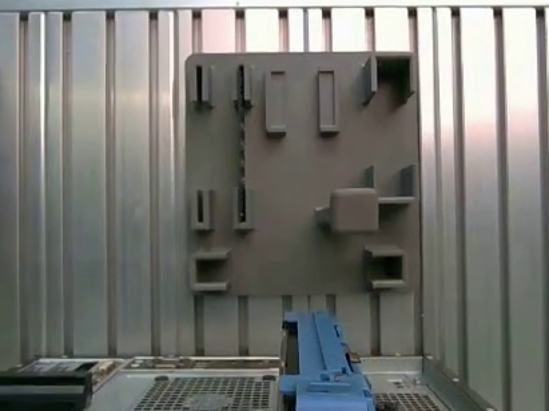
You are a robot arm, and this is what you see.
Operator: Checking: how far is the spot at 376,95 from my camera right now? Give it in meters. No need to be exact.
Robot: 0.47 m
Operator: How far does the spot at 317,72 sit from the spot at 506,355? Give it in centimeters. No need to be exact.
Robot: 31 cm
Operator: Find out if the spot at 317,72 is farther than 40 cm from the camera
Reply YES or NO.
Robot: YES
